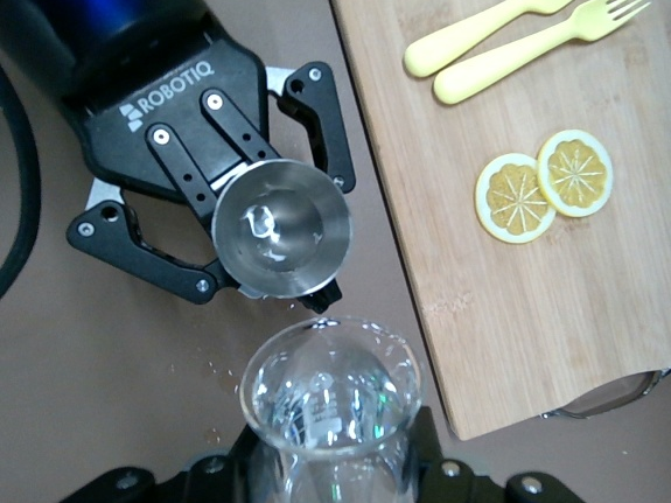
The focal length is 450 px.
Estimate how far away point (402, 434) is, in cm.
13.6
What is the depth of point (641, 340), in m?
0.316
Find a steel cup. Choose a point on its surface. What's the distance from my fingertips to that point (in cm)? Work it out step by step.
Where the fingertips would meet: pixel (346, 430), depth ≈ 16.4 cm
Steel cup: pixel (281, 229), depth ≈ 16.3 cm
Ahead = object depth - fingertip depth = 16.3 - 16.4 = -0.1 cm
Right of the fingertips ≈ -2.3 cm
Down from the fingertips ≈ -7.3 cm
Distance = sqrt(ahead^2 + right^2 + down^2) = sqrt((-0.1)^2 + (-2.3)^2 + (-7.3)^2) = 7.7 cm
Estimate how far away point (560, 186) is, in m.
0.296
